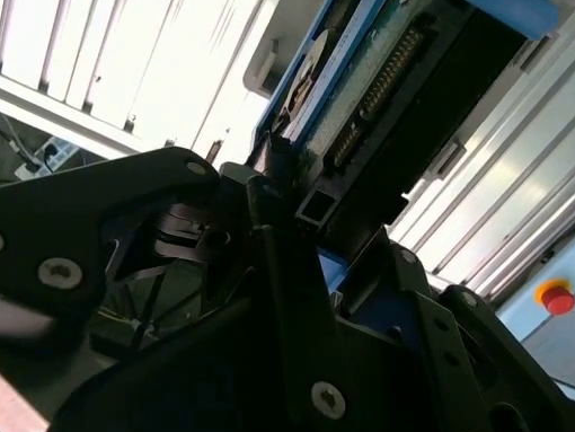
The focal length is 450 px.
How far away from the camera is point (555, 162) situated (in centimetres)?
43.2

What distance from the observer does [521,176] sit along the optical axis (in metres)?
0.441

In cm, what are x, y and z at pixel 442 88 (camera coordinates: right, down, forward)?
(3.5, -2.8, 9.9)

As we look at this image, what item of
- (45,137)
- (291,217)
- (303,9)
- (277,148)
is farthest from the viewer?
(45,137)

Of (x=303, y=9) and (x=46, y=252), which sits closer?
(x=46, y=252)

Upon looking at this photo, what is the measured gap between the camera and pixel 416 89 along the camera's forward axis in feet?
0.328

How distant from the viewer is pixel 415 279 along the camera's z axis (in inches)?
4.62

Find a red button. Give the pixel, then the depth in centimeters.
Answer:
[558,299], 45.1 centimeters

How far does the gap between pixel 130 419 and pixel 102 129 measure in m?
0.404

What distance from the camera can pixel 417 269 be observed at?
12.2 cm

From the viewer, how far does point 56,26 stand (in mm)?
368

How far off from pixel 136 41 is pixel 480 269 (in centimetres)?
42.5

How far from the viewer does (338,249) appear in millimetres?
122

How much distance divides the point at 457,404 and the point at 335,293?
5.6 cm

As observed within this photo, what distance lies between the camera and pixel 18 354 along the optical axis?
0.210 feet

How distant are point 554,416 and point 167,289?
4.865ft

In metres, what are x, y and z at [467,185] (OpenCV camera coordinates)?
(0.180, -0.030, 0.447)

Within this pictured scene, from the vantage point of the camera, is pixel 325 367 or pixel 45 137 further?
pixel 45 137
